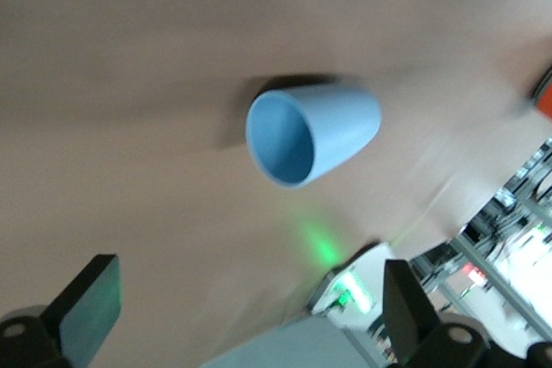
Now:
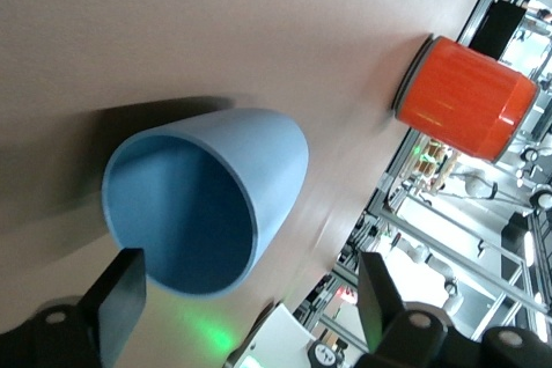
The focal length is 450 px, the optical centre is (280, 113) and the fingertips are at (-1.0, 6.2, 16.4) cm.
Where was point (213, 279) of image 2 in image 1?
[293, 177]
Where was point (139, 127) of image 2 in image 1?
[270, 88]
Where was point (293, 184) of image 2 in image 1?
[359, 140]
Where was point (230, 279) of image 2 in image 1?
[299, 180]
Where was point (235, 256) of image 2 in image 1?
[305, 169]
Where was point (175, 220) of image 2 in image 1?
[285, 143]
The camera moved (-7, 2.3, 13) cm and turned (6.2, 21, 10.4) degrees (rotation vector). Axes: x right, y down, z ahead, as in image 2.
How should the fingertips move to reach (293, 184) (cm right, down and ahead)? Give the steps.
Same point in image 1: (359, 140)
Lens distortion: small
With the camera's turn undone = (359, 140) rotated by (-6.2, -21, -10.4) degrees = (201, 190)
Disparity in x = 201 − 293 = -92 px
Pixels from centre = 201 − 280 = -79 px
Depth = (focal length × move right − pixels from centre × move ahead) / disparity = (450 × (-7) − (-79) × 13) / (-92) = (-3150 − (-1027)) / (-92) = -2123 / (-92) = 23.1 cm
Right of the camera = (x − centre x) × depth / focal length = (293 − 280) × 23.1 / 450 = 0.7 cm
Down from the camera = (y − centre y) × depth / focal length = (184 − 113) × 23.1 / 450 = 3.6 cm
Offset = (right, down, depth) − fingertips = (0.7, 3.6, 23.1) − (-1.0, 6.2, 16.4) = (1.7, -2.6, 6.7) cm
Is that point where the fingertips would close? no
